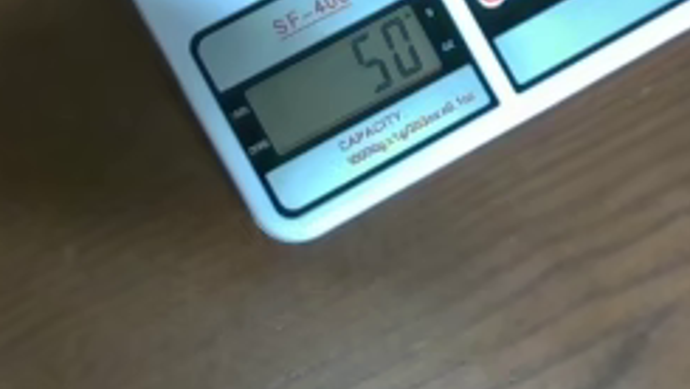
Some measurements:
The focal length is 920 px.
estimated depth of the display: 24.8 cm.
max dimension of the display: 5.0 cm.
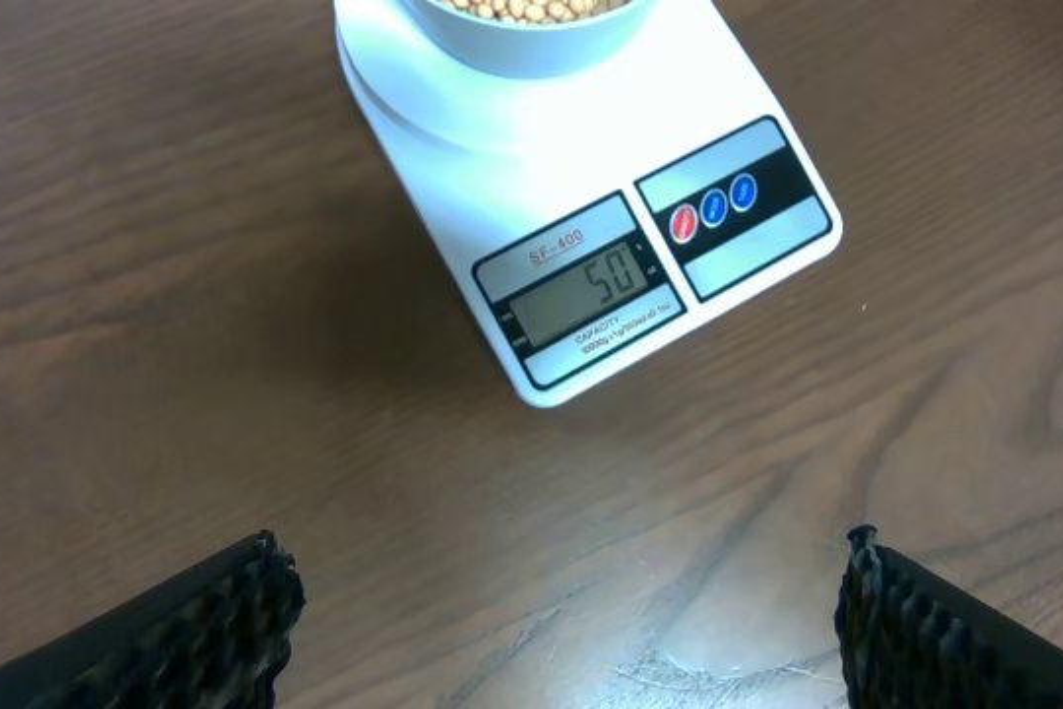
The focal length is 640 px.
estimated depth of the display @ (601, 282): 24.8 cm.
